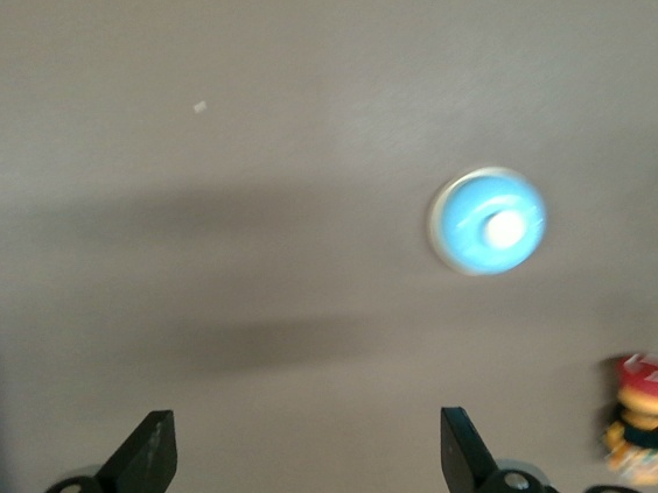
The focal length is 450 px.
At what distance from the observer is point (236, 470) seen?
12.37 inches

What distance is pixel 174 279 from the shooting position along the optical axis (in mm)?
289

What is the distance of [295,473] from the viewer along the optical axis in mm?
315

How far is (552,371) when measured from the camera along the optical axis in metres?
0.301

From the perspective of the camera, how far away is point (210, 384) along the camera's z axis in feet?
0.992

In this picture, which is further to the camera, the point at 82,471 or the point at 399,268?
the point at 82,471

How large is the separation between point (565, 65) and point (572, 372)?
0.650 ft

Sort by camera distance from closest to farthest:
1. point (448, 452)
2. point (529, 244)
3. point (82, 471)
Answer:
point (448, 452) → point (529, 244) → point (82, 471)

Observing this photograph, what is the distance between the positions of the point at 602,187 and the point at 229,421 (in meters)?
0.288

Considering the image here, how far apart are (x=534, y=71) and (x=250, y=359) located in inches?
9.94

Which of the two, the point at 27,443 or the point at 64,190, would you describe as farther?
the point at 27,443

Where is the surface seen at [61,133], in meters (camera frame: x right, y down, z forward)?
(-0.161, -0.068, 0.273)

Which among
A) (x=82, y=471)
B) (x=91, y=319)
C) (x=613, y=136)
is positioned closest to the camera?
(x=613, y=136)

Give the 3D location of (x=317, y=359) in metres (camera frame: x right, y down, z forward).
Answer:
(-0.007, 0.075, 0.299)

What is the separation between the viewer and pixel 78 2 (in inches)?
10.22

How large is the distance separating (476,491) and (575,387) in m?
0.237

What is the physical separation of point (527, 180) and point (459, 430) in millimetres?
197

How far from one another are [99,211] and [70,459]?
17.7cm

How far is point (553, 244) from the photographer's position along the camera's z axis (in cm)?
28.5

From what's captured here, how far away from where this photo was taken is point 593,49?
0.864 feet

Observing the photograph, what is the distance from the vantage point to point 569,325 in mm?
295

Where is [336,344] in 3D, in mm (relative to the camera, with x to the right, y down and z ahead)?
(5, 65, 297)
